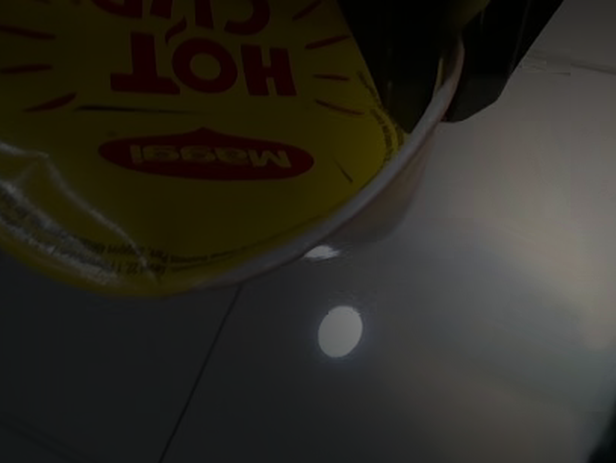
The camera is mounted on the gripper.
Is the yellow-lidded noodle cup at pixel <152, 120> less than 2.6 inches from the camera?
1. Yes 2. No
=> 2
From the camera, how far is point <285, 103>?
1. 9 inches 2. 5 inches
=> 2
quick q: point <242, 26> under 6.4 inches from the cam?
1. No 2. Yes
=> 2
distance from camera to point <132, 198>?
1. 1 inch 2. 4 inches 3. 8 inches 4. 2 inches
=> 2
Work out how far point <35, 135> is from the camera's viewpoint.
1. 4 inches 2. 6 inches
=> 1
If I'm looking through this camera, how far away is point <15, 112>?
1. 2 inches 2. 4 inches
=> 2
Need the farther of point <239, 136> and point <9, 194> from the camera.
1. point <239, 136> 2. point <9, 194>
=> 1
